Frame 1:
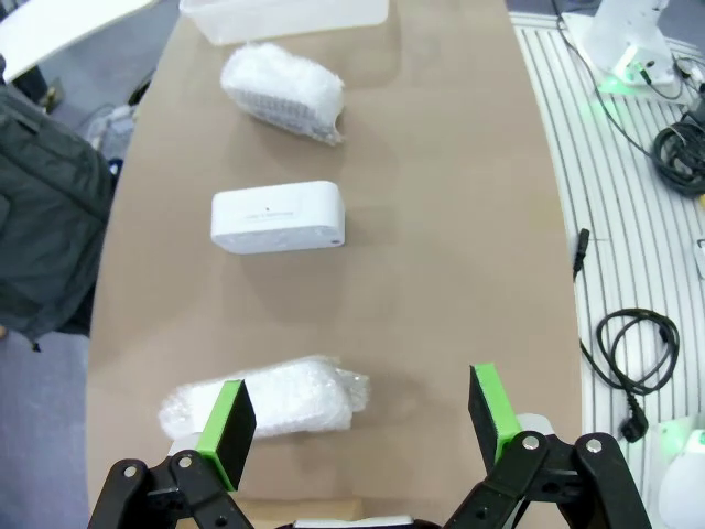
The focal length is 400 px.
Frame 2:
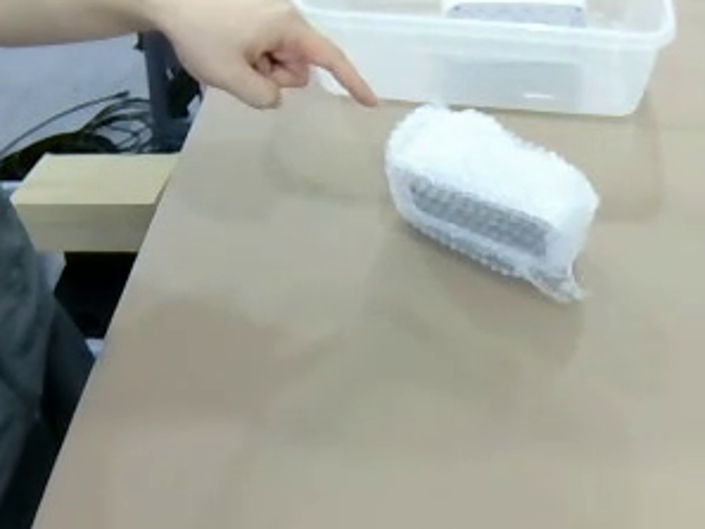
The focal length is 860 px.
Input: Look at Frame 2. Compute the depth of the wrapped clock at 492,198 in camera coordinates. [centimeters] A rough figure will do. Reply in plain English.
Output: Somewhere near 57 centimeters.
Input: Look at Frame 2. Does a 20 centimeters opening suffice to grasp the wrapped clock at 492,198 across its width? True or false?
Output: True.
